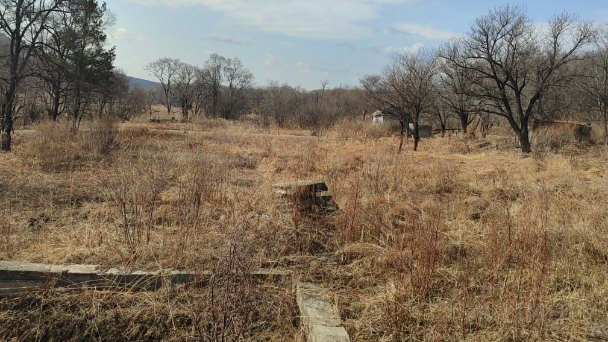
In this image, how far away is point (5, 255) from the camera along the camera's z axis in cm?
427

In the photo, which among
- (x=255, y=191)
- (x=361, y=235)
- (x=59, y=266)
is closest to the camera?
(x=59, y=266)

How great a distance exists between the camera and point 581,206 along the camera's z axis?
638 cm

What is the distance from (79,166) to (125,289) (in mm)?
8306

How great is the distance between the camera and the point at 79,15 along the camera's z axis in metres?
21.0

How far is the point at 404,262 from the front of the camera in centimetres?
412

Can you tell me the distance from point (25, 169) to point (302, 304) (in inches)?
379

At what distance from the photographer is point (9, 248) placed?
4.43 m

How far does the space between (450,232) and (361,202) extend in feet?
4.51

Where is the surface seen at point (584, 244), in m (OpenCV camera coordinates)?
(3.15, 0.83, 4.77)

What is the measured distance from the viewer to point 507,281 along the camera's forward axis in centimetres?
396

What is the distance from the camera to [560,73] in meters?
18.0

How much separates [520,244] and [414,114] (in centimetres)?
1402

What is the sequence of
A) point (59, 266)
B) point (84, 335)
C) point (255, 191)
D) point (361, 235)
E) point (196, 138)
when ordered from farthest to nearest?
point (196, 138), point (255, 191), point (361, 235), point (59, 266), point (84, 335)

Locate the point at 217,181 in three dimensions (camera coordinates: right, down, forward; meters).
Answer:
(-1.48, 0.18, 6.90)

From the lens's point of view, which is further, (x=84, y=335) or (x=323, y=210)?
(x=323, y=210)

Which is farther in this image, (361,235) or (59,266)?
(361,235)

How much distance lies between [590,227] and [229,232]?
14.5ft

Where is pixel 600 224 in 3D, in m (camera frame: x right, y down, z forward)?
(3.72, 0.67, 5.33)

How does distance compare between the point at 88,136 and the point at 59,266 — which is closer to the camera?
the point at 59,266

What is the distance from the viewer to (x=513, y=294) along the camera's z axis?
3662mm

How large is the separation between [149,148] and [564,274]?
1194 cm

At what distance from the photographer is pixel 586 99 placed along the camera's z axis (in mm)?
26903
